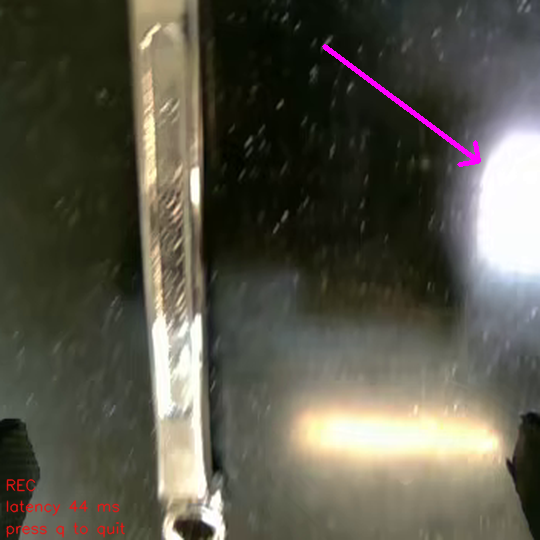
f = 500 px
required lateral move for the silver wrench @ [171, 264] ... left
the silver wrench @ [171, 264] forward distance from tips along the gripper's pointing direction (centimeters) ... 2.8
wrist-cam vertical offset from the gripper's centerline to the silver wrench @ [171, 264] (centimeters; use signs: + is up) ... +2.5
